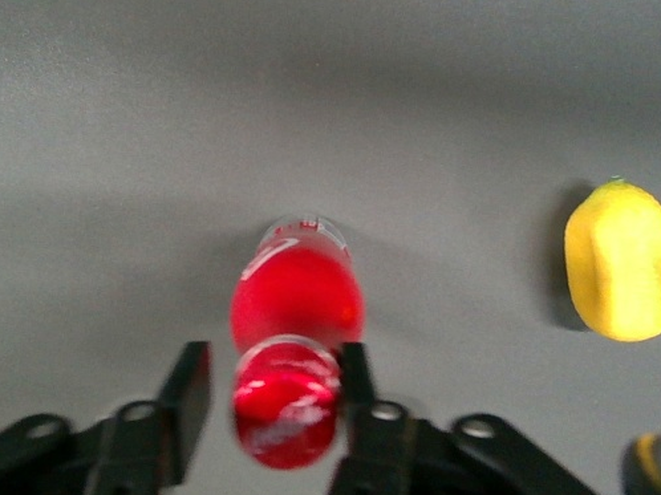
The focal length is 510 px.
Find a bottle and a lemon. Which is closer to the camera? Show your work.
Bottle: at (296, 307), depth ≈ 16.0 cm
Lemon: at (620, 240), depth ≈ 25.6 cm
Compare the depths: 16.0 < 25.6
Answer: bottle
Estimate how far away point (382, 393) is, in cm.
30.2
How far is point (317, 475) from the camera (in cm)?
30.5
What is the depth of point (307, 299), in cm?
16.2
